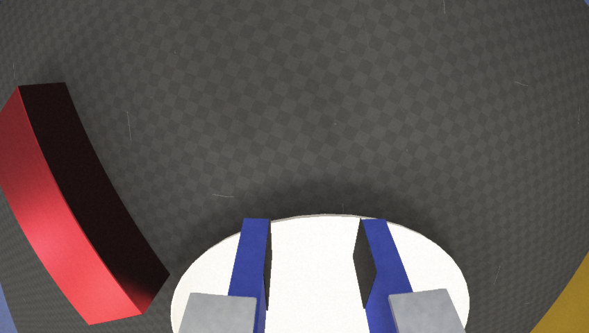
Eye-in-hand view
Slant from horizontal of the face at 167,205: 0°
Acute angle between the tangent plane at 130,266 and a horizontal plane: 90°
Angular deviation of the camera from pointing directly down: 16°
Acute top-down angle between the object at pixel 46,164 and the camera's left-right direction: 63°
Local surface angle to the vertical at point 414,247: 57°
